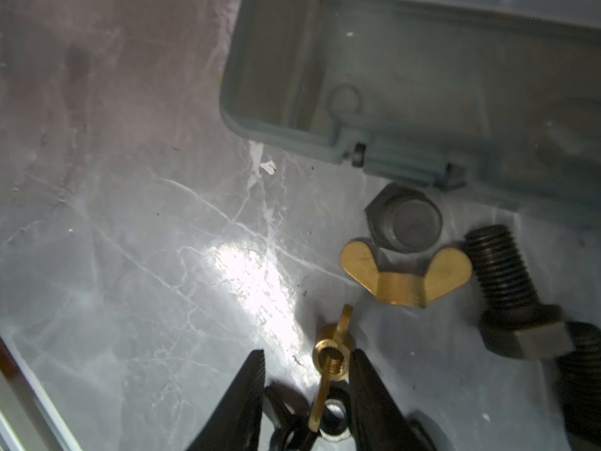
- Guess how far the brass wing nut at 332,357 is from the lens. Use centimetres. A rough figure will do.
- About 11 centimeters
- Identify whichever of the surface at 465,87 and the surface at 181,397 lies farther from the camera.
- The surface at 181,397
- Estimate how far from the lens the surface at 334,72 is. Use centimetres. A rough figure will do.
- About 11 centimeters
